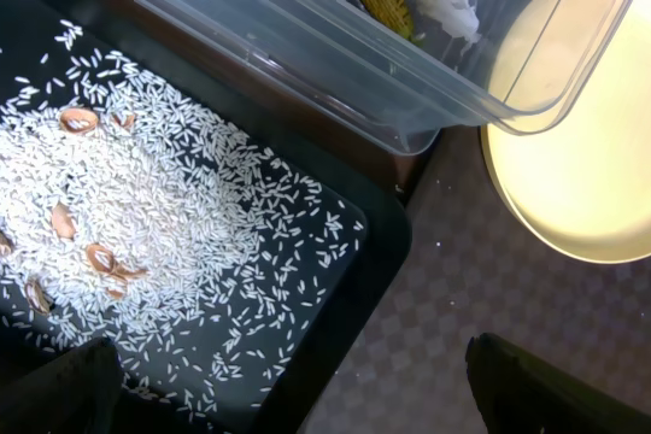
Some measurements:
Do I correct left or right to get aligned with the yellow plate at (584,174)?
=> In the photo, the yellow plate is found to the right of the gripper.
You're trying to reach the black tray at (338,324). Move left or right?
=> To center on the black tray, the arm must translate right.
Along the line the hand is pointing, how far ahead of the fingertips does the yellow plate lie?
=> The forward offset of the yellow plate from the gripper's fingertips along the tool axis is 180mm.
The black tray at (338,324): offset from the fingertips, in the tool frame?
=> The fingertips will meet the black tray at (338,324) after a gripper-frame move of 29mm right, 88mm down and 112mm forward.
